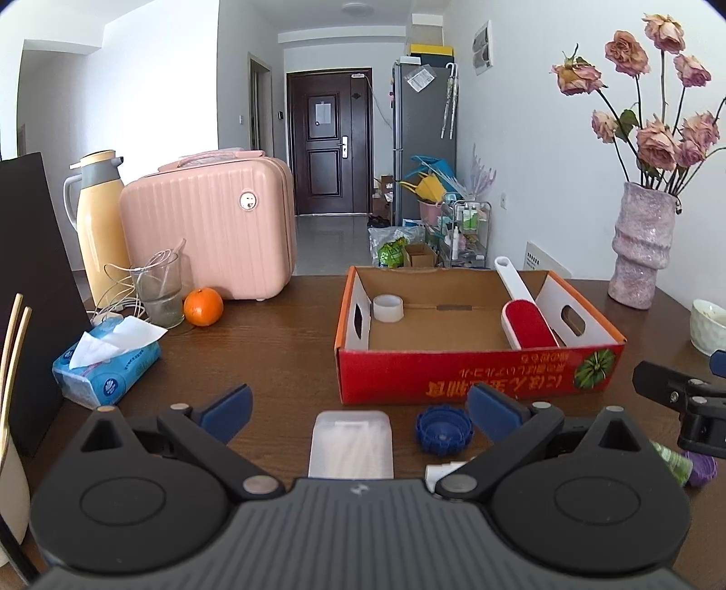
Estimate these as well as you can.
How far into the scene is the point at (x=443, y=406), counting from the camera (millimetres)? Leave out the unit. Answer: 313
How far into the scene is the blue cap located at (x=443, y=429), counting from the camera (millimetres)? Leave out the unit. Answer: 291
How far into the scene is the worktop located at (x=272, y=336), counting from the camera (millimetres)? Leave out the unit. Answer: 473
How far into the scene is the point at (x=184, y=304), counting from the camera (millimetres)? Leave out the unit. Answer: 479
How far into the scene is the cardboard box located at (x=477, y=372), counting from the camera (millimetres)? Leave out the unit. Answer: 319
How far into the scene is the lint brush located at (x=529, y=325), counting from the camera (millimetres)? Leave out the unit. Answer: 392
